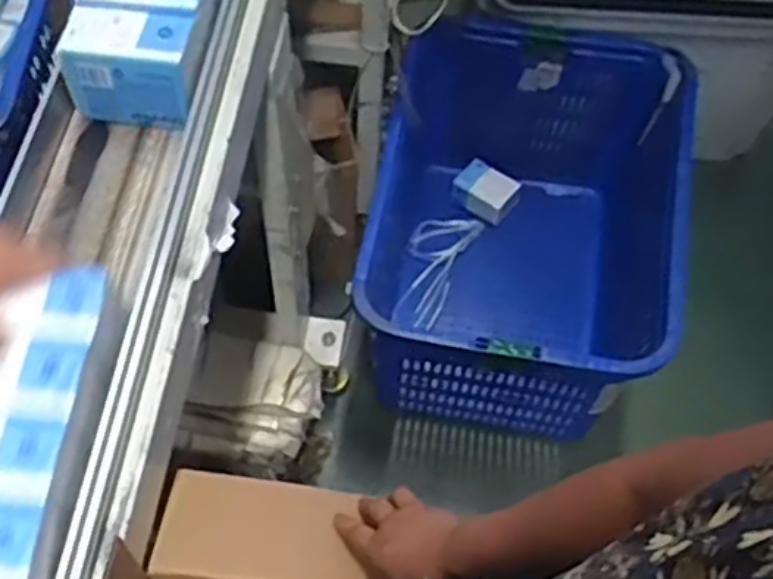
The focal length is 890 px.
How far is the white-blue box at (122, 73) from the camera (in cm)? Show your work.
Endpoints: (56, 56), (203, 56)
Real size ≈ 14.1 cm
Size in the image = 203 − 56 = 147 px
Distance = focal length × real size / size in the image = 890 × 14.1 / 147 = 85.4 cm
